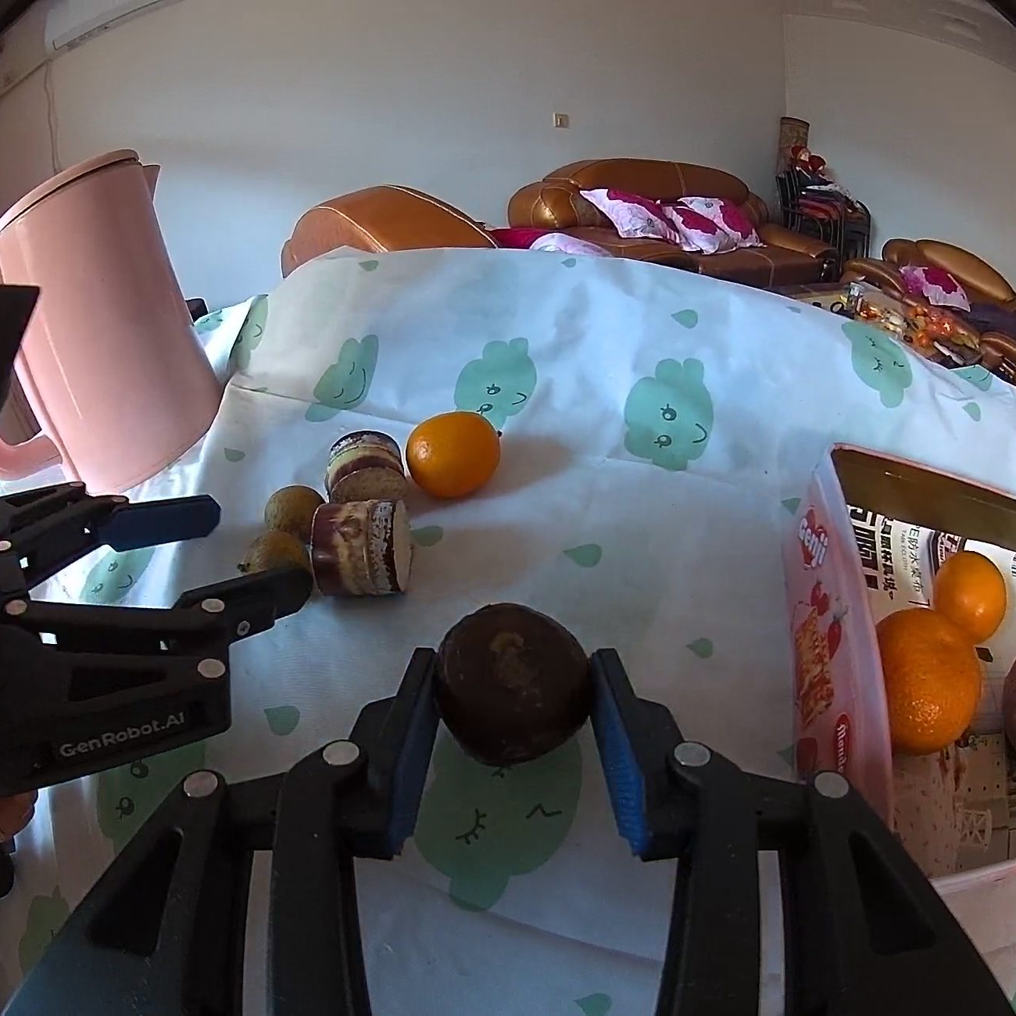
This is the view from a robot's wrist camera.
Grasp planning: width of the dark round fruit @ (512,671)? (in cm) 4
Which is closer to where the photo was taken from, the small brown round fruit @ (291,509) or the dark round fruit @ (512,671)? dark round fruit
I want to know how far the dark round fruit @ (512,671) is from the small brown round fruit @ (291,509). (in cm) 12
